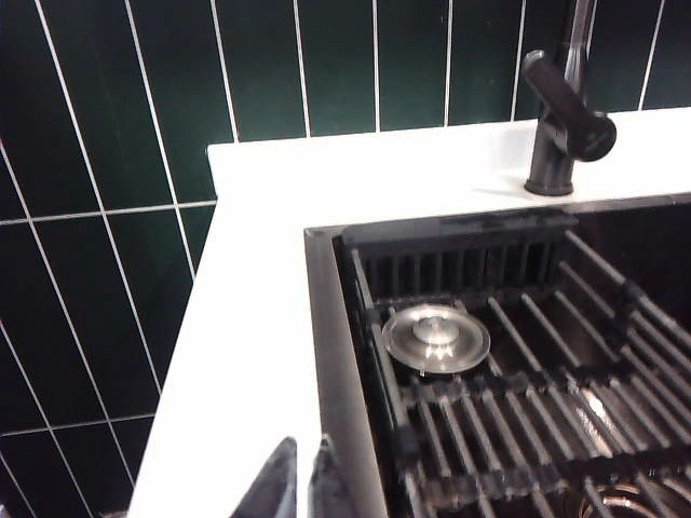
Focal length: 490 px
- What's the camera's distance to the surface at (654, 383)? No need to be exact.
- around 337 mm
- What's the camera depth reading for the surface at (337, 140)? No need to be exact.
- around 540 mm
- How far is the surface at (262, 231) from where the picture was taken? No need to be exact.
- around 466 mm
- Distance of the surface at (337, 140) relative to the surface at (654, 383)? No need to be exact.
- around 372 mm
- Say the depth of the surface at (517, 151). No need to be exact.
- around 560 mm
